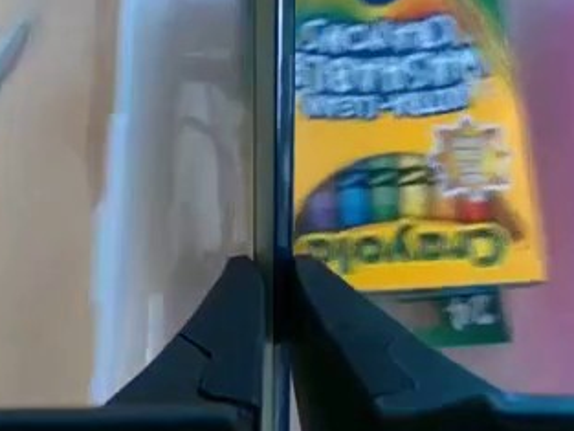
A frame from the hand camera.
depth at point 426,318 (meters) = 0.181
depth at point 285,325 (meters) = 0.093
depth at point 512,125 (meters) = 0.162
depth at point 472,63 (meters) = 0.164
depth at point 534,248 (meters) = 0.161
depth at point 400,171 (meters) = 0.158
